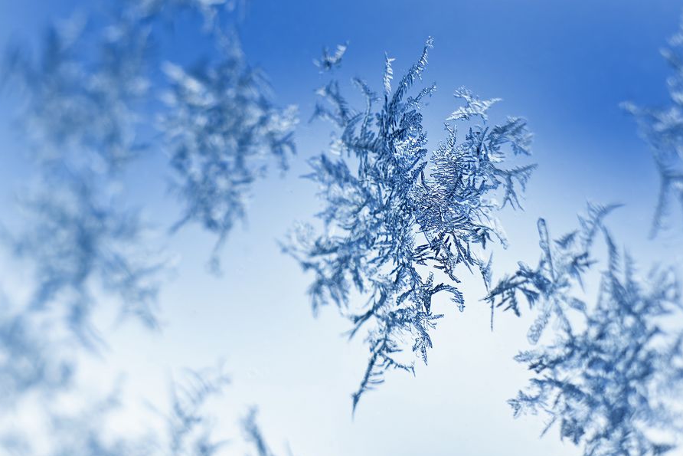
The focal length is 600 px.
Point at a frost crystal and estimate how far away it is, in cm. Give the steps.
Location: (406, 213)
Endpoints: (353, 405), (429, 39)
Size in pixels = sqrt((429 - 353)**2 + (405 - 39)**2) = 374 px
True size ~ 2.4 cm
Distance = focal length * true size / size in pixels = 600 * 2.4 / 374 = 3.9 cm
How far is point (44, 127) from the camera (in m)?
0.035
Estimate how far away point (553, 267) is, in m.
0.038
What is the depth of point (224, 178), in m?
0.039
